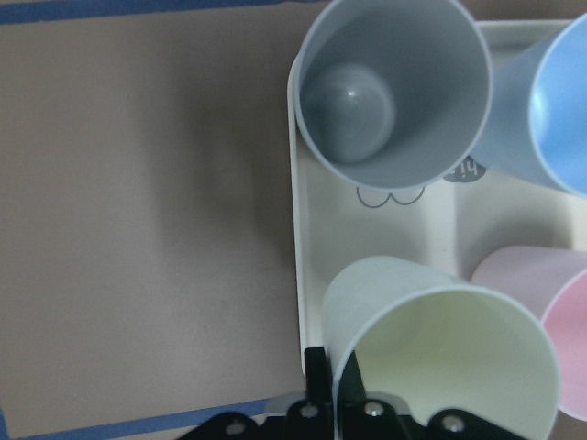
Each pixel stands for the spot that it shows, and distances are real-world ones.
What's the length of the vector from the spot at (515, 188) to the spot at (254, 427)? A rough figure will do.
Roughly 22 cm

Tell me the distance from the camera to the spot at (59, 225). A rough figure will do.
Roughly 24 cm

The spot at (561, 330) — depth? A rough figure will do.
Roughly 24 cm

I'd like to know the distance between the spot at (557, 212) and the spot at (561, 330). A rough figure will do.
Roughly 7 cm

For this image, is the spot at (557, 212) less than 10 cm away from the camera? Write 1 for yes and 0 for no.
0

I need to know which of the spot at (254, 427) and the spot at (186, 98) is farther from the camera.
The spot at (186, 98)

